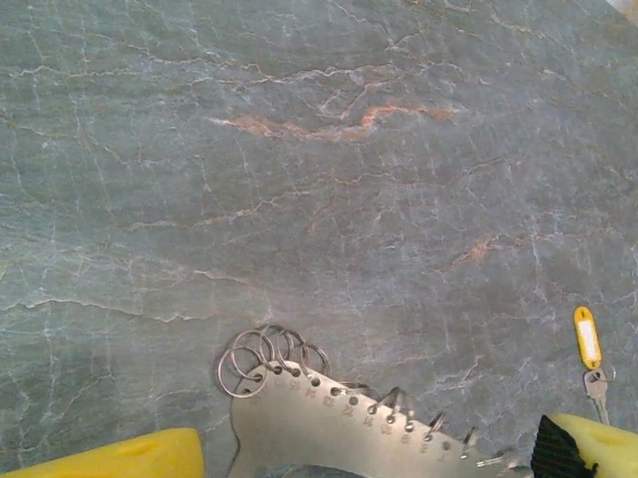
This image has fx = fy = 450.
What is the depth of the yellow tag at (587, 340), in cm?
33.8
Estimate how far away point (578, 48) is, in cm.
44.4
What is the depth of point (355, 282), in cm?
25.1
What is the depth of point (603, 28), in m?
0.48
